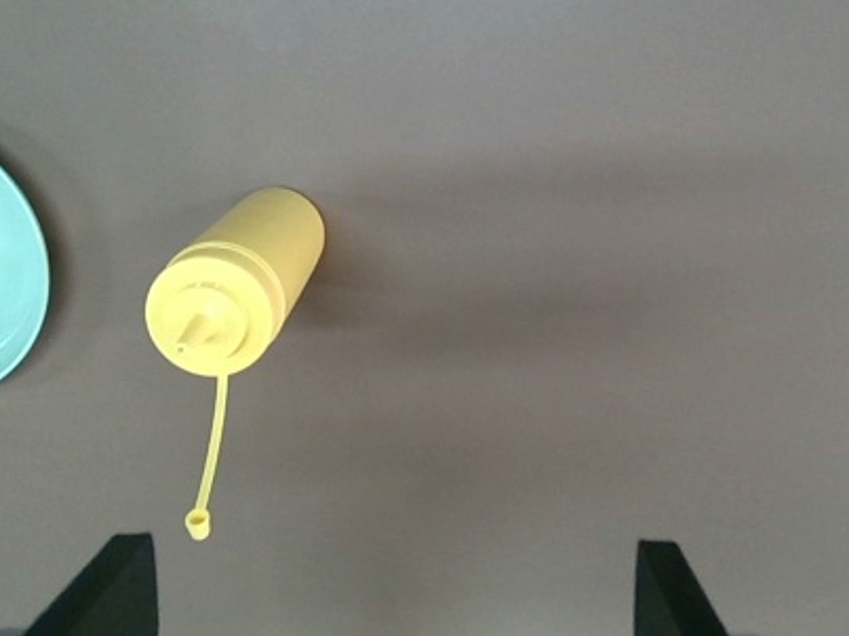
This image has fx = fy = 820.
### If I wanted my jaws lined up with the yellow squeeze bottle, how far would I slide sideways, in millimetres?
Should be 100 mm left.

### Quick one: depth of the yellow squeeze bottle, in millimetres?
Depth: 380 mm.

### in my own camera frame should I move up or down so I'm pointing straight at the yellow squeeze bottle
That's a move up.

